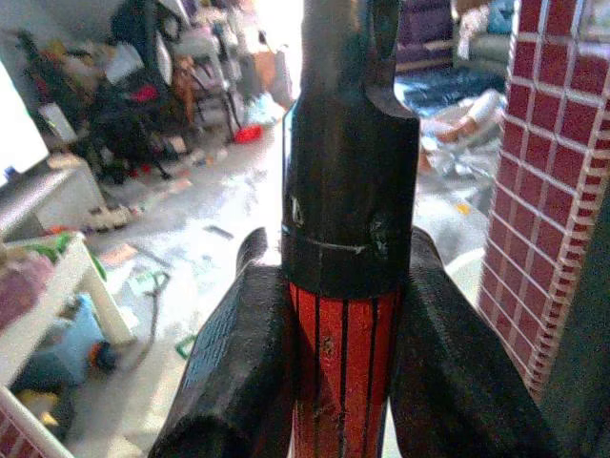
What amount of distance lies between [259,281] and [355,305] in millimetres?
18

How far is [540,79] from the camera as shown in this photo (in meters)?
0.443

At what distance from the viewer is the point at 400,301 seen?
69mm

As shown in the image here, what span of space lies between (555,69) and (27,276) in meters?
0.993

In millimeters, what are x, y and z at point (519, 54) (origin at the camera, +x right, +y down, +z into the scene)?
(260, -211, 473)

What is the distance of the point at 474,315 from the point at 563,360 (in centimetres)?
60.4

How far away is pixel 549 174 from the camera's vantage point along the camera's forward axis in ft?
1.492

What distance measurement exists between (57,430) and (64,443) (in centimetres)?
5.9

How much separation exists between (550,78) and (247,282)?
0.484 m

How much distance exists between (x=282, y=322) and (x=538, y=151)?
50.2 cm

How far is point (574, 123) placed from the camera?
0.402 metres

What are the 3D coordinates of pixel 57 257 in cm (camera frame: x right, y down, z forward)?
(-65.8, 7.9, 101.6)

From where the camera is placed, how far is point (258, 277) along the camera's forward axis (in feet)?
0.237

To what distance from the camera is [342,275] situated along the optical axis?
6.3cm

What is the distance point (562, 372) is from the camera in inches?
21.83

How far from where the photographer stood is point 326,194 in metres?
0.060

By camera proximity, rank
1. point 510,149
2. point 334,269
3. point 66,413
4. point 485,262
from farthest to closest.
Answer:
1. point 66,413
2. point 485,262
3. point 510,149
4. point 334,269

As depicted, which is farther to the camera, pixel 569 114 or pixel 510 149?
pixel 510 149

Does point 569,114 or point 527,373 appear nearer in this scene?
point 569,114

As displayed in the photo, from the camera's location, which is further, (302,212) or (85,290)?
(85,290)

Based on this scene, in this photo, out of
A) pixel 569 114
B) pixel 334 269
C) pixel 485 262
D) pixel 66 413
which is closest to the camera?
pixel 334 269

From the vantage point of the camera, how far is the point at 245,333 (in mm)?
62

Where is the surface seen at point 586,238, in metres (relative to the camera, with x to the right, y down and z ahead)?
(0.312, 0.012, 0.431)
